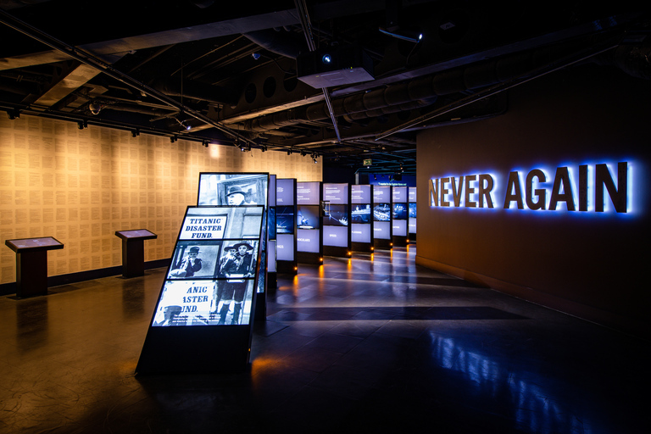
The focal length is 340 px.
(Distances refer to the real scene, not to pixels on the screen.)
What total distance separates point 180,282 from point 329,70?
2970 mm

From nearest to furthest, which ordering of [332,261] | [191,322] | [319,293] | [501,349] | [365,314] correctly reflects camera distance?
[191,322] < [501,349] < [365,314] < [319,293] < [332,261]

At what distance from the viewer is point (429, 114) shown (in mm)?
7273

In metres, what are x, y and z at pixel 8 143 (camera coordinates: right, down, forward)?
(-6.83, -1.58, 7.38)

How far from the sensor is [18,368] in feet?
13.2

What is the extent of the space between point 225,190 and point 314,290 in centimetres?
335

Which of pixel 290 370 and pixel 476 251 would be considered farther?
pixel 476 251

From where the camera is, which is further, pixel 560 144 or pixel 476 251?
pixel 476 251

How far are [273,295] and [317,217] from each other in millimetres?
3971

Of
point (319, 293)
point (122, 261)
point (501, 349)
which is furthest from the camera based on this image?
point (122, 261)

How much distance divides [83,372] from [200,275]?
175 cm

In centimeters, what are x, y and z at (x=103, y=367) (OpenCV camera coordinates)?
(-259, 176, 401)

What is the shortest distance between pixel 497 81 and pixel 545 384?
4.21 m

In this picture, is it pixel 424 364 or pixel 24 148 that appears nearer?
pixel 424 364

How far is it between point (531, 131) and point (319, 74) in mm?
4816

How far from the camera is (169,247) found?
10500mm

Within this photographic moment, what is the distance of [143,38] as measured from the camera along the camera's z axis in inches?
162

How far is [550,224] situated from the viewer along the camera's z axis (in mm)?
6277

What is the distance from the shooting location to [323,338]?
484 centimetres

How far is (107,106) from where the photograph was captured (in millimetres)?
7660

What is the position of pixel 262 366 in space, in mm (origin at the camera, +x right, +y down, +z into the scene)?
(-730, 1730, 3971)

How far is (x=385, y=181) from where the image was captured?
25125 millimetres

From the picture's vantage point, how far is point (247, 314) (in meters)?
3.79
